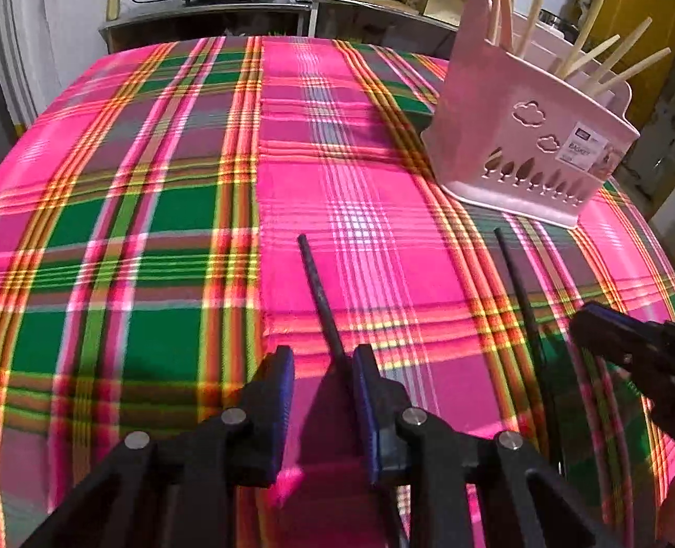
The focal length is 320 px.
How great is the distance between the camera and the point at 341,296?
0.15 metres

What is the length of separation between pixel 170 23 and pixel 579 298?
53.95 inches

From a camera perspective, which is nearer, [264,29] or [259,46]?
[259,46]

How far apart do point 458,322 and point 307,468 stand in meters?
0.10

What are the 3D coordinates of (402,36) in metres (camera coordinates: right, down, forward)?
(0.299, -1.040, 1.109)

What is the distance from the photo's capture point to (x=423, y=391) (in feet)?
0.43

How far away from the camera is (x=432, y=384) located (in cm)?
13.3

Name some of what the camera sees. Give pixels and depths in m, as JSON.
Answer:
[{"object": "worktop", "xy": [116, 225], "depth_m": 0.151}]

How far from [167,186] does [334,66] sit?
0.896ft

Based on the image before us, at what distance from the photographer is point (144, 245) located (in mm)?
147

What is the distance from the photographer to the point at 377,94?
296 millimetres

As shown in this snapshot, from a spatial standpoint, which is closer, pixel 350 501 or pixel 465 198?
pixel 350 501

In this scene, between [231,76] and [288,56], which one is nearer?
[231,76]

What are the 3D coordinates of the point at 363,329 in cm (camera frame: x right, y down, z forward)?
(1.2, 2.5, 14.3)

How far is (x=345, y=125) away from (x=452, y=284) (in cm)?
15.9

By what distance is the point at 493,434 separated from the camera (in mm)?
122

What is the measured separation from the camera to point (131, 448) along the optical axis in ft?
0.19

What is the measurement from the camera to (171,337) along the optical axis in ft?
0.41
